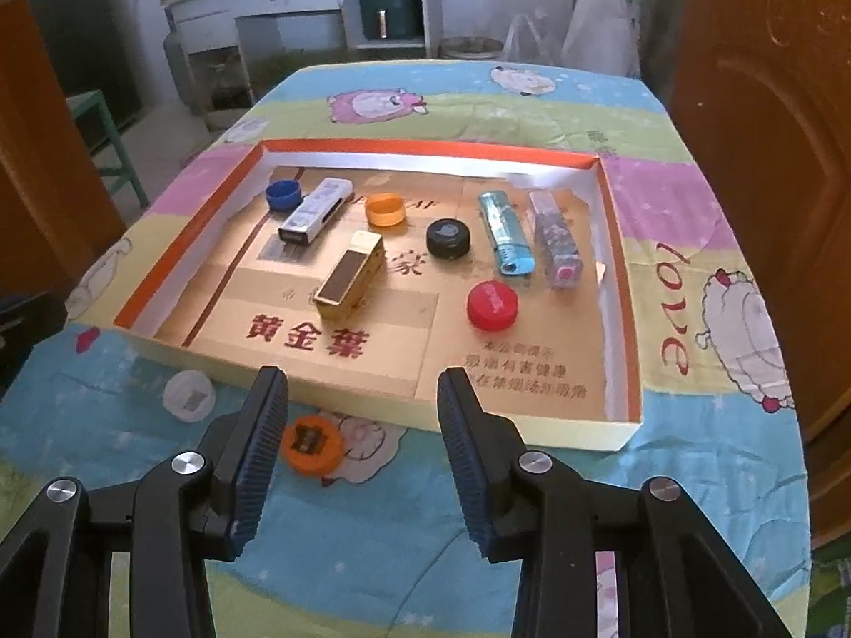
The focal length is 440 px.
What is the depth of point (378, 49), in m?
1.676
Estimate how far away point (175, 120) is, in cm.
233.9
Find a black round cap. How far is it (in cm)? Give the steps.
Position in the image: (447, 237)
Opposite edges: (426, 239), (470, 239)
Span in pixels = 470 - 426 = 44 px
Actual span ≈ 2.9 cm
Depth = focal length * actual span / span in pixels = 440 * 2.9 / 44 = 29.0 cm
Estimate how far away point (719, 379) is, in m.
0.192
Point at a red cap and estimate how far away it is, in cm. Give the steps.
Position in the image: (490, 305)
Opposite edges: (492, 280), (492, 331)
Span in pixels = 331 - 280 = 51 px
Actual span ≈ 3.0 cm
Depth = focal length * actual span / span in pixels = 440 * 3.0 / 51 = 25.9 cm
